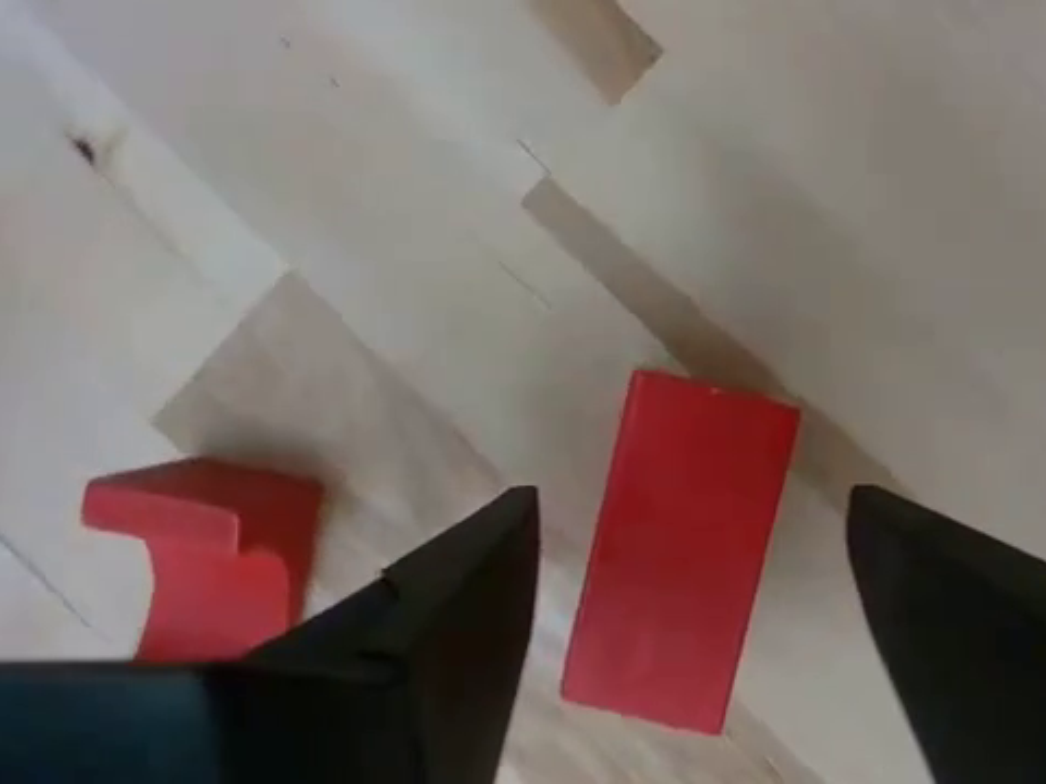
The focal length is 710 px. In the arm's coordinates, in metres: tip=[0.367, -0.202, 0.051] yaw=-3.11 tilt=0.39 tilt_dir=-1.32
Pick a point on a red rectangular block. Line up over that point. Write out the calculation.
Red rectangular block: at (683, 547)
Where the gripper would land: (693, 508)
Error right in the image ~ -0.002 m
Error up in the image ~ -0.007 m
Image right, in the arm's axes = (cos(yaw), sin(yaw)) = (cos(-3.11), sin(-3.11)) = (-1.000, -0.032)
Image up, in the arm's axes = (-sin(yaw), cos(yaw)) = (0.032, -1.000)
Move = error right * image right + error up * image up = -0.002 * (-1.000, -0.032) + (-0.007) * (0.032, -1.000) = (0.002, 0.007) m
Goal = tip + move = (0.367, -0.202) + (0.002, 0.007) = (0.369, -0.195) m
Distance to move = sqrt(0.002**2 + 0.007**2) = 0.007 m
Lined up before moving (within 0.02 m)? 0.007 < 0.02, so yes
